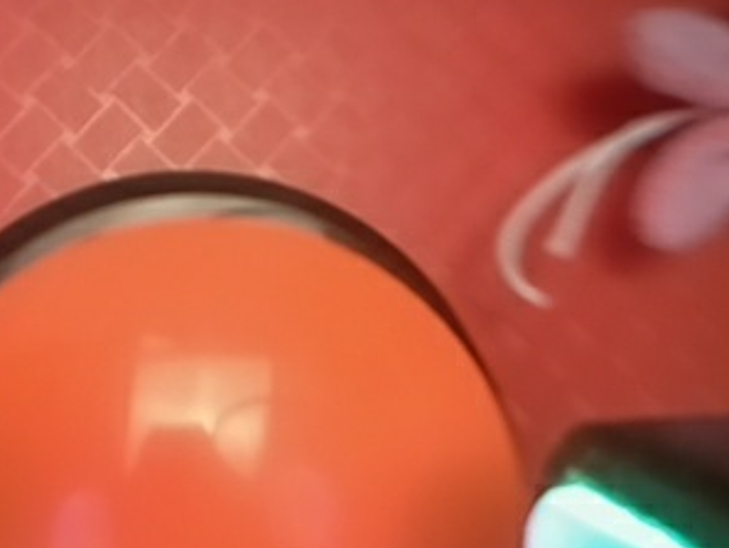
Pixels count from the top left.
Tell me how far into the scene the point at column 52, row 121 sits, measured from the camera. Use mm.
115 millimetres or so.
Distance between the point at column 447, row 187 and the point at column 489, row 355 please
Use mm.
Somewhere around 27 millimetres.
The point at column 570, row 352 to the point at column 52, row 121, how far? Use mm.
They're about 88 millimetres apart.
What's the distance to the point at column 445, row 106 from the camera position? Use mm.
Approximately 132 millimetres.
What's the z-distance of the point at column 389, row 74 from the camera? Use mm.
130 millimetres, roughly.
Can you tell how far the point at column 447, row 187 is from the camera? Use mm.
I'd say 131 millimetres.
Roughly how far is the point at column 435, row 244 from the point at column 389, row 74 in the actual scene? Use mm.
About 28 millimetres apart.
